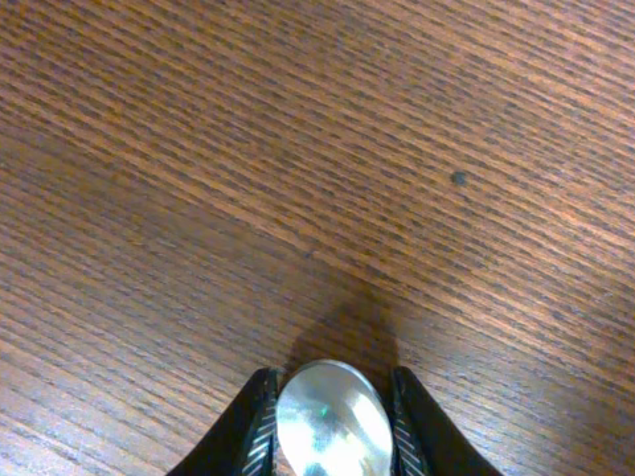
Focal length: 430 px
Estimate the distance from the camera to point (625, 82).
8.5 cm.
Estimate the distance from the camera to point (189, 192).
10.1 cm.
Estimate the distance from the camera to point (421, 156).
9.3 cm.
